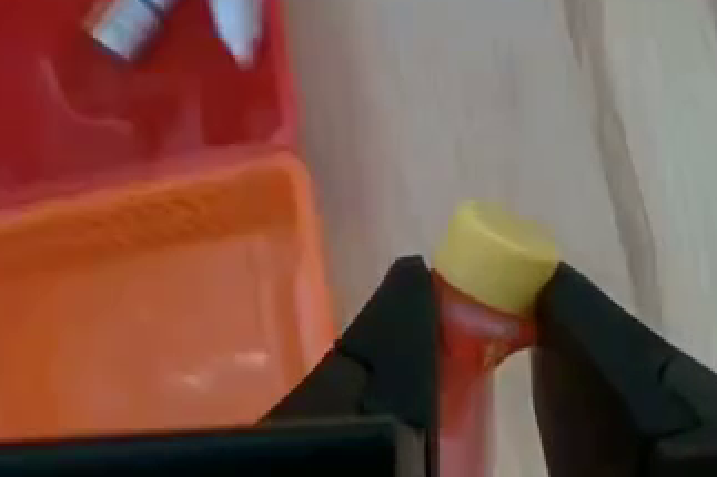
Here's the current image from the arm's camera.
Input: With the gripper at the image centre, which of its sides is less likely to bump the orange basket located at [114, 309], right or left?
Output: Right.
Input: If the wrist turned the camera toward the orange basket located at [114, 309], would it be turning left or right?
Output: Left.
